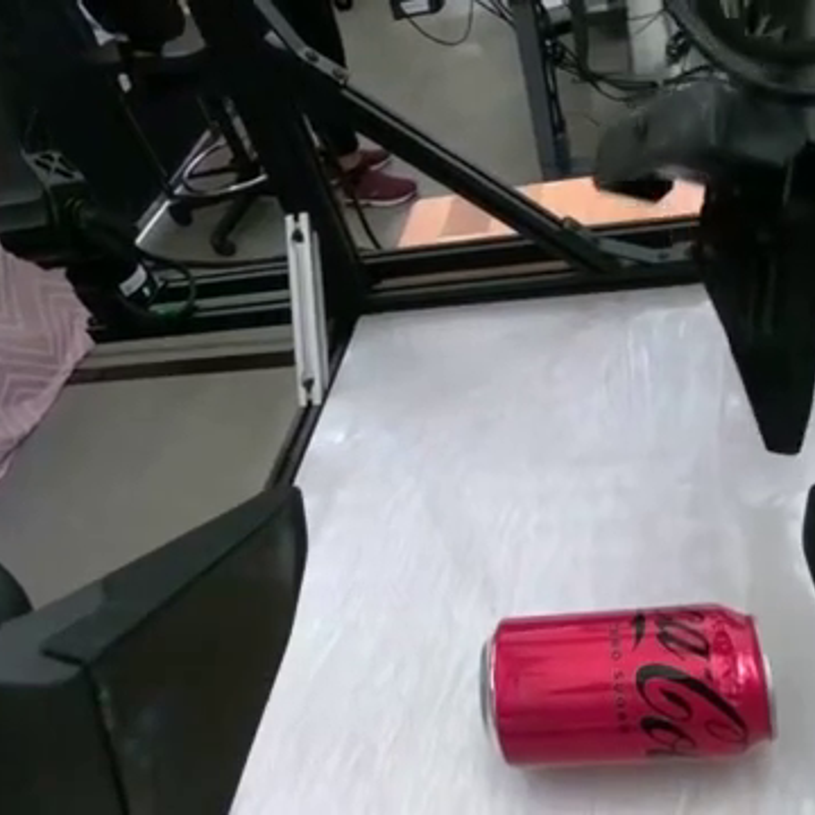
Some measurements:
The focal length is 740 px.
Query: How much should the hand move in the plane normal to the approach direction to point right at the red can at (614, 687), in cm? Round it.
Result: right by 4 centimetres, then down by 16 centimetres
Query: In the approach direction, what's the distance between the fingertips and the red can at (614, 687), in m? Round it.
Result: 0.15 metres
